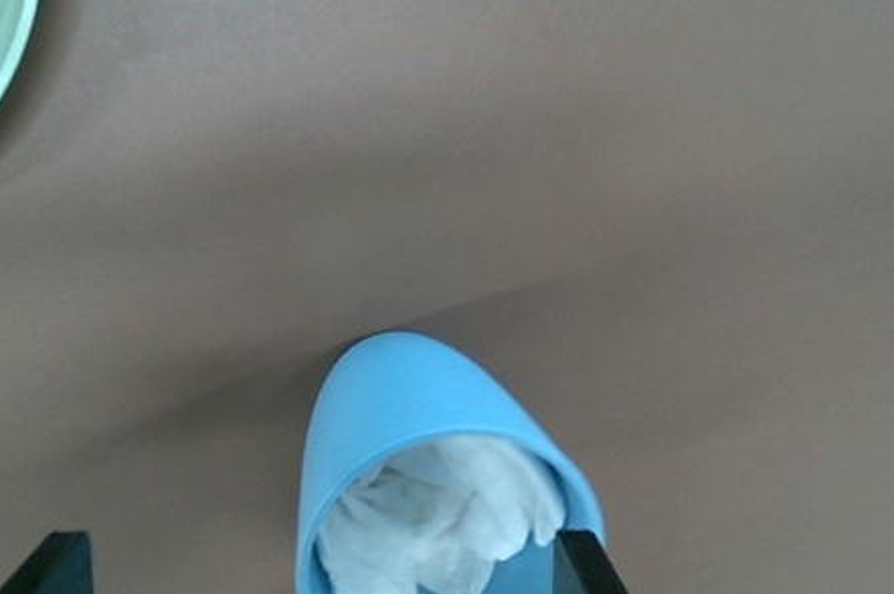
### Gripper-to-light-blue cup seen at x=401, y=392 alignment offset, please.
1.8 cm right; 1.8 cm up

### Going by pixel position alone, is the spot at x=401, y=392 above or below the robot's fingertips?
above

